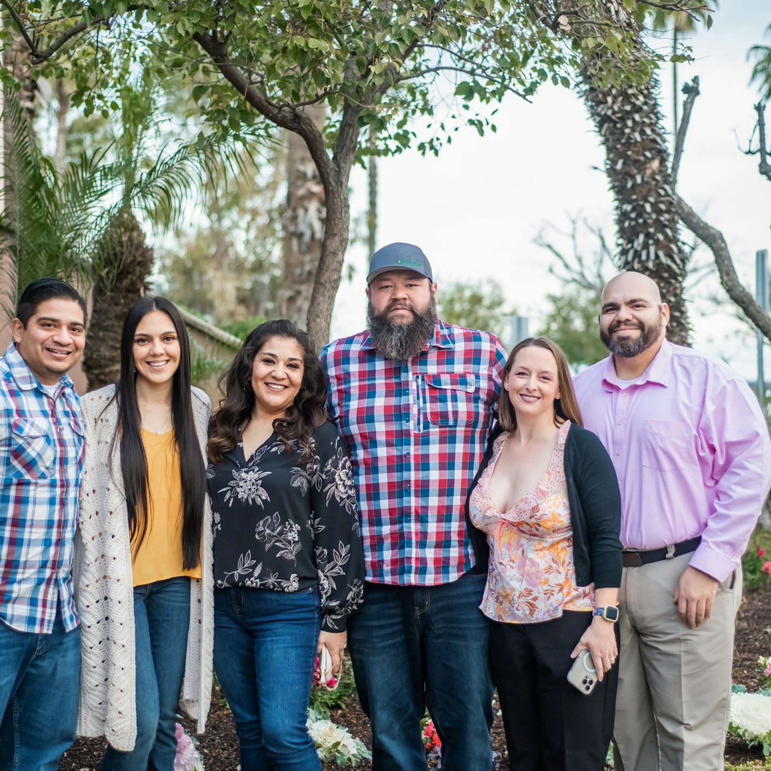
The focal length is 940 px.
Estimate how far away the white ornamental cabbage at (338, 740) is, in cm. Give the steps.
Endpoints: (307, 722), (357, 764)
Actual size ≈ 32.4 cm
Size in the image = √((357 − 307)² + (764 − 722)²) = 65 px
Depth = focal length × actual size / size in the image = 940 × 32.4 / 65 = 468.6 cm
